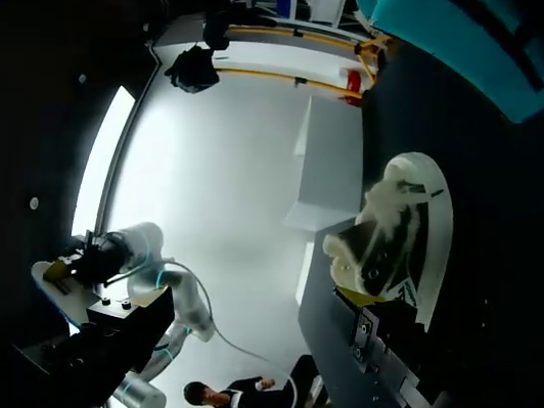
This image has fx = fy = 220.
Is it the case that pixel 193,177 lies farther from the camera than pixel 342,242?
yes
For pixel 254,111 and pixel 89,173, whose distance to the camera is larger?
pixel 254,111
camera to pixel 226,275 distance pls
5.1 ft
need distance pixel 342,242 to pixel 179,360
6.5 ft
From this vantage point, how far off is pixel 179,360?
4.6 ft
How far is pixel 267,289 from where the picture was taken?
5.1 ft
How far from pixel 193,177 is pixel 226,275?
2.7 ft
